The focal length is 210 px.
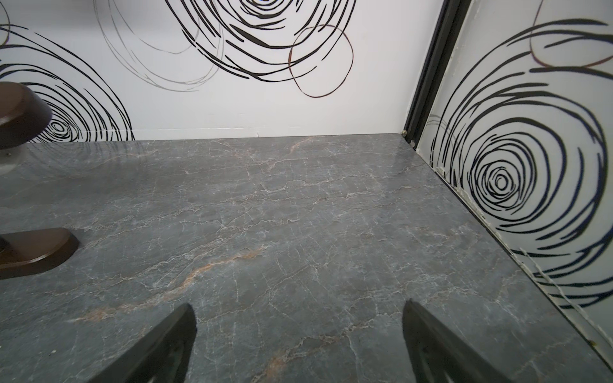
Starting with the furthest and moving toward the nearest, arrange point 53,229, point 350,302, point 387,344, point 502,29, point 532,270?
point 502,29 > point 532,270 > point 53,229 > point 350,302 > point 387,344

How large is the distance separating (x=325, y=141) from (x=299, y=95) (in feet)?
0.350

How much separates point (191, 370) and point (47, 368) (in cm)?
10.9

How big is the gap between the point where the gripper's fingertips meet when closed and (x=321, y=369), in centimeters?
10.2

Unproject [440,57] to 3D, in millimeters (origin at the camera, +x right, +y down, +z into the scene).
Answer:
(257, -226, 391)

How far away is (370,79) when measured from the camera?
1.423 ft

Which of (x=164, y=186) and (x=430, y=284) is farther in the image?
(x=164, y=186)

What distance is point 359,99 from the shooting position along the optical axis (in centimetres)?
45.4

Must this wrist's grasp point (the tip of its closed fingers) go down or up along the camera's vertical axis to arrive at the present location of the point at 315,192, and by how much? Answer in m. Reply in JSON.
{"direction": "up", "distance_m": 0.047}

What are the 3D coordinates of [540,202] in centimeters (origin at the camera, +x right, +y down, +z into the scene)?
(28.8, 1.3, 25.7)

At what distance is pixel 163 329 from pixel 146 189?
306 mm

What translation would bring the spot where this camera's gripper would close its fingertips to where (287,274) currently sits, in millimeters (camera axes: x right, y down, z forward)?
(-14, 29, 125)

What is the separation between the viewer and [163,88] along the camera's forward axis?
42.4 centimetres

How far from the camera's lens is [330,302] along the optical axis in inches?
7.84

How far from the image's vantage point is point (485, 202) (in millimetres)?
329

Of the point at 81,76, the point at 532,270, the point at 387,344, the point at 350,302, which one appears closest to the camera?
the point at 387,344

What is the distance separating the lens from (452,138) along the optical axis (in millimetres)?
392

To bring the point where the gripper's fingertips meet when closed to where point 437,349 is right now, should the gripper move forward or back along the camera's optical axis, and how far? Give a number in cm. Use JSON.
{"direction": "back", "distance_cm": 1.9}

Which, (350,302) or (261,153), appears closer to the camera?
(350,302)

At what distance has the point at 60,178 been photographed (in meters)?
0.341

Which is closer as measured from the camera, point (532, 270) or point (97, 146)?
point (532, 270)

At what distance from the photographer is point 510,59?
287 millimetres

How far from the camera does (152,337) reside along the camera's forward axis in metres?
0.073

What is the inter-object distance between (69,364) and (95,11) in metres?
0.470

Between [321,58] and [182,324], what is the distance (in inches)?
17.31

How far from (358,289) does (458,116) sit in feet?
1.146

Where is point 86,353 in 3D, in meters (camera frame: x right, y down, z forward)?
(-0.169, 0.120, 0.170)
